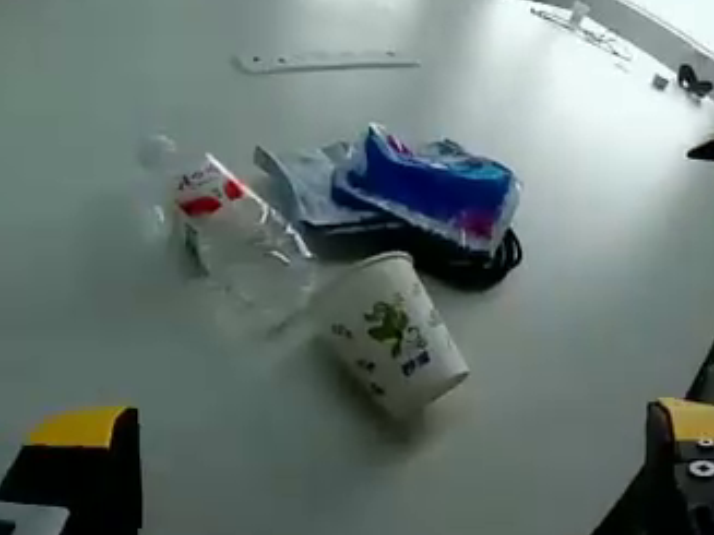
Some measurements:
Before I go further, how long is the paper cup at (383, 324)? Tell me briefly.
That's around 8.6 cm.
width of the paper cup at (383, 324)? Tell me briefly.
6.1 cm or so.
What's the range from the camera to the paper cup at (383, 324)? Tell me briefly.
I'd estimate 24.4 cm.
